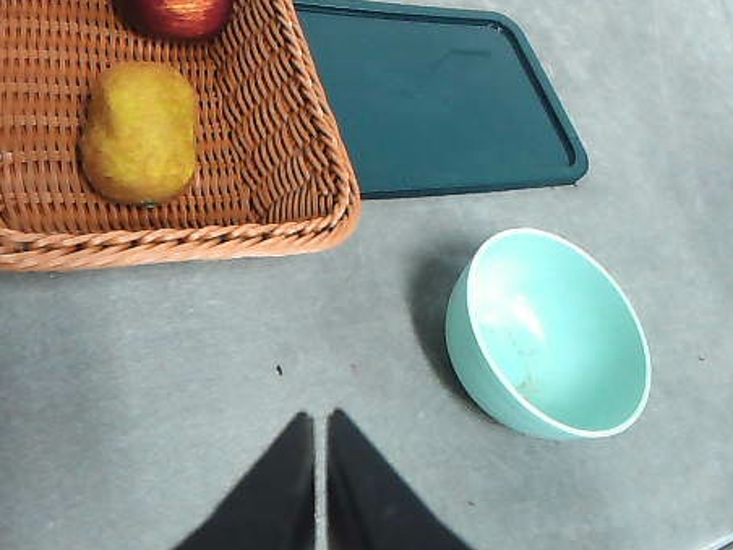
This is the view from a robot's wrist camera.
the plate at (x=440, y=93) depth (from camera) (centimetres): 53.8
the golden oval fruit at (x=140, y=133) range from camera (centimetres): 32.9
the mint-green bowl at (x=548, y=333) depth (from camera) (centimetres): 46.6
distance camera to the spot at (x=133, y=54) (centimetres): 41.0
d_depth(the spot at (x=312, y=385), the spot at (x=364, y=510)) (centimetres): 29.1
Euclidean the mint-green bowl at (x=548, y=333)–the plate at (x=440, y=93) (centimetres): 19.3
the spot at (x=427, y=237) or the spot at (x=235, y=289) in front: spot at (x=235, y=289)
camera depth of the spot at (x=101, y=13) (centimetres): 40.9
